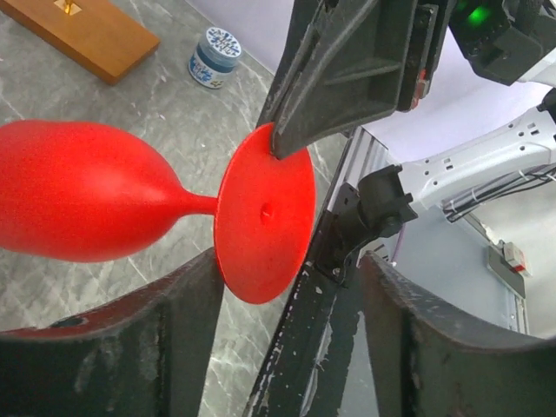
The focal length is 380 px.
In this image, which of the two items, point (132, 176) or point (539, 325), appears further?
point (539, 325)

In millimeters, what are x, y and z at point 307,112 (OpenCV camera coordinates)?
(12, -38, 150)

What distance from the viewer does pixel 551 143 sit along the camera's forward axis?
412mm

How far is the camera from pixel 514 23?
23.8 centimetres

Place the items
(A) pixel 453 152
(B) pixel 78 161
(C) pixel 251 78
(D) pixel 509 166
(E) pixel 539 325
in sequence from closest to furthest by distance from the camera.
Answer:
(B) pixel 78 161
(D) pixel 509 166
(A) pixel 453 152
(C) pixel 251 78
(E) pixel 539 325

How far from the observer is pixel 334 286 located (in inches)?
22.16

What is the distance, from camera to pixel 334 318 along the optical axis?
53.1 cm

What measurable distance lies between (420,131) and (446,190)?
33.0 cm

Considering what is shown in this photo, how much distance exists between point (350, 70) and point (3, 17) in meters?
0.519

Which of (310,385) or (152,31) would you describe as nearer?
(310,385)

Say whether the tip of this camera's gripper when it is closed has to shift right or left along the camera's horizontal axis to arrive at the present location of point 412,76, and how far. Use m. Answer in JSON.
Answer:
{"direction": "right", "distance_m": 0.061}

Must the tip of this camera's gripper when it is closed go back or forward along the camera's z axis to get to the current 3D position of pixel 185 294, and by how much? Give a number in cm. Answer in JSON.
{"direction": "back", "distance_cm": 4.7}

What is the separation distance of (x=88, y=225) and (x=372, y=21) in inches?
6.00

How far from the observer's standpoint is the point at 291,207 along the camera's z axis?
166 millimetres

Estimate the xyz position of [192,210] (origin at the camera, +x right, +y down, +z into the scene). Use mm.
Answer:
(-38, 1, 174)

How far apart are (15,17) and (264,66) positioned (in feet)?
1.278

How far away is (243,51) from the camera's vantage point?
720 millimetres

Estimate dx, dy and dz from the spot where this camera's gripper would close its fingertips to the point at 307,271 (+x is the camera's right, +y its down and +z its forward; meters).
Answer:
(0.039, 0.074, 0.401)

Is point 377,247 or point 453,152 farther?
point 377,247

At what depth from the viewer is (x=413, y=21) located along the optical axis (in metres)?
0.168

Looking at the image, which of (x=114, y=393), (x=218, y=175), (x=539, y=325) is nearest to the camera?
(x=114, y=393)

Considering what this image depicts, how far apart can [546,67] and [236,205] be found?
30.9 centimetres

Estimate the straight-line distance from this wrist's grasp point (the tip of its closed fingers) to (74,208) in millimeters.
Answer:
93

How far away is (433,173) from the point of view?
482 millimetres

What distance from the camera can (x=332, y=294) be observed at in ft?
1.810

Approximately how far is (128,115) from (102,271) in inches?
8.64

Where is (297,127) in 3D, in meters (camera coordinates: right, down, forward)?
(0.008, -0.032, 0.149)
